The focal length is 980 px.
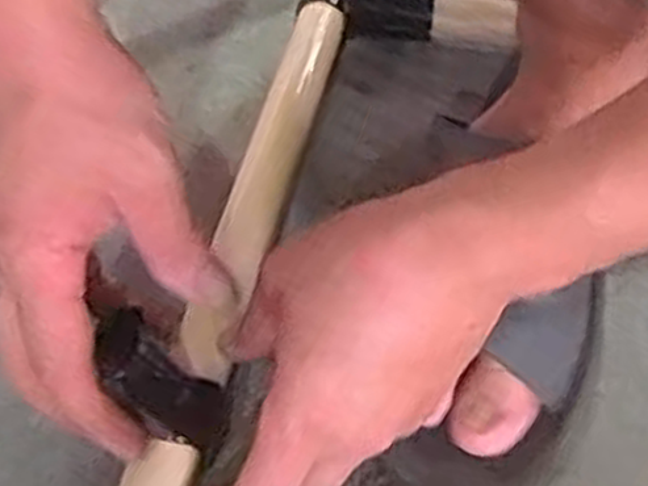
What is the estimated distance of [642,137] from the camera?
30.2 centimetres

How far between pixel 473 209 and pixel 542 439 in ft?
0.434

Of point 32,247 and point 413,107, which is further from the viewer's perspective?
point 413,107

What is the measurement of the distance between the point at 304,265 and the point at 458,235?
63 mm

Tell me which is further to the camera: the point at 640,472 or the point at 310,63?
the point at 310,63

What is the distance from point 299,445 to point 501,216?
0.115m

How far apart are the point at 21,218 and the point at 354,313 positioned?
0.121m

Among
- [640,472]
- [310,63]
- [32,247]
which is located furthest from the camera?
[310,63]

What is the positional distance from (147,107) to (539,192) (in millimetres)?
150

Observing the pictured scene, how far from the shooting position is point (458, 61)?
1.907 feet

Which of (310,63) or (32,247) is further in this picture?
(310,63)

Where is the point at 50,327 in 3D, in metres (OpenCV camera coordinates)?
(-0.096, 0.031, 0.371)

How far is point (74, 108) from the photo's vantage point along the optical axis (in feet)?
1.208

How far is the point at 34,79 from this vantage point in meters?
0.365

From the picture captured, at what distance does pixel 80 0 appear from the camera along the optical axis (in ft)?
1.226

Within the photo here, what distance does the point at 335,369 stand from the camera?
35.3cm

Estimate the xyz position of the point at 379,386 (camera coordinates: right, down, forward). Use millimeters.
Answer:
(21, 53, 358)

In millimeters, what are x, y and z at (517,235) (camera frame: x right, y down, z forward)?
(65, -3, 326)

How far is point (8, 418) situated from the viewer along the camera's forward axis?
474 mm

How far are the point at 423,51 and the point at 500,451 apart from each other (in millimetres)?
279

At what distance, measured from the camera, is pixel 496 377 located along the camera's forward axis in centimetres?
41.8

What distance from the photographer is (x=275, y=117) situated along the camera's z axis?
53.9cm

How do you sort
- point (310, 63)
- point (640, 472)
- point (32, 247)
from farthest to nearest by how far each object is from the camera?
point (310, 63), point (640, 472), point (32, 247)
